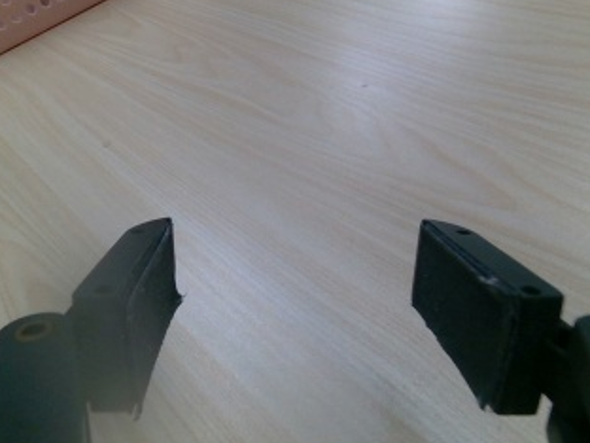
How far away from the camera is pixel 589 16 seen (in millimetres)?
270

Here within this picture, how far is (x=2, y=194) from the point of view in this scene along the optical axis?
0.226 metres

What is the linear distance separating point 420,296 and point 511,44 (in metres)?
0.227

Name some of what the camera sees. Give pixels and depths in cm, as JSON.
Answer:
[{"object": "basket", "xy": [0, 23], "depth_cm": 33.5}]

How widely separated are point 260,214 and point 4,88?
26.3 centimetres

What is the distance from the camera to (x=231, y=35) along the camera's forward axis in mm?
312

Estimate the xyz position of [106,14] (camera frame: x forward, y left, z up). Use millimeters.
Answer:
(371, 177, 195)

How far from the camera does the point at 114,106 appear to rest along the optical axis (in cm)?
27.0

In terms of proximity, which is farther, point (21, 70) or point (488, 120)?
point (21, 70)

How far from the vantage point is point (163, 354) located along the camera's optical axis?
0.511 feet

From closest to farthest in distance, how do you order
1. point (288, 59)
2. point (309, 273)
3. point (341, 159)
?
point (309, 273) < point (341, 159) < point (288, 59)

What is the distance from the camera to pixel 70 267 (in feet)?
0.614

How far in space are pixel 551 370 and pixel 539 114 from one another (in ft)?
0.612

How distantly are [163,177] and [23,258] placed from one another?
81mm

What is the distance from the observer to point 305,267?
0.175m

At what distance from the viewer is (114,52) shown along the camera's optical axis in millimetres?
320

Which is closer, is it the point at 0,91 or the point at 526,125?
the point at 526,125

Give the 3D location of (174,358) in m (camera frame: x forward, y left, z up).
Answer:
(0.155, 0.046, -0.053)
